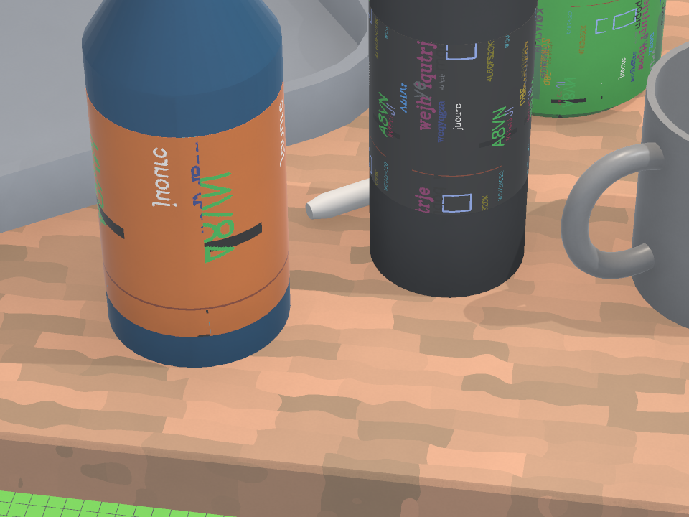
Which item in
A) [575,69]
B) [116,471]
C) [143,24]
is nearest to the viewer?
[143,24]

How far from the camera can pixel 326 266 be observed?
2.894 feet

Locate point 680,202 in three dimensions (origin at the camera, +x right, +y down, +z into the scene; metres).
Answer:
(0.120, -0.020, 0.821)

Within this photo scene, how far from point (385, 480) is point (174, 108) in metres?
0.148

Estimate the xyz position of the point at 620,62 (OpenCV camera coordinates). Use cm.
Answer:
(11.3, -8.0, 93.7)

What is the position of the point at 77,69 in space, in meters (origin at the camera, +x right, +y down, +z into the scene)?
(-0.114, -0.081, 0.980)

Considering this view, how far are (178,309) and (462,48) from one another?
0.138 m

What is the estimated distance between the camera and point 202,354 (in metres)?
0.834

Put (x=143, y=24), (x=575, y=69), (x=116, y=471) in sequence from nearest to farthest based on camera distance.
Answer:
(x=143, y=24) → (x=116, y=471) → (x=575, y=69)

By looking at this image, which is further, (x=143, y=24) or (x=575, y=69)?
(x=575, y=69)

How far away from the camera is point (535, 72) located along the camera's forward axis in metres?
0.935

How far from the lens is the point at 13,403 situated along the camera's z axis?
82.4 cm

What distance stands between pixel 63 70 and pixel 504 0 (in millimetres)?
260

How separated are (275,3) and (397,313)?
0.698 feet

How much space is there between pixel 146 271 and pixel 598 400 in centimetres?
16.8

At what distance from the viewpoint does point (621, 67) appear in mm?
940

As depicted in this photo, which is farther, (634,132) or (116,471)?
(634,132)

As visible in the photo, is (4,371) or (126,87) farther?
(4,371)

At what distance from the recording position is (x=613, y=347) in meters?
0.845

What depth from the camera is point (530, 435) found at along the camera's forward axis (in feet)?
2.655

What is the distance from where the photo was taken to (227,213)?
0.796m

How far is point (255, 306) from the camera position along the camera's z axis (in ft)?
2.724

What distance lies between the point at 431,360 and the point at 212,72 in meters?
0.147
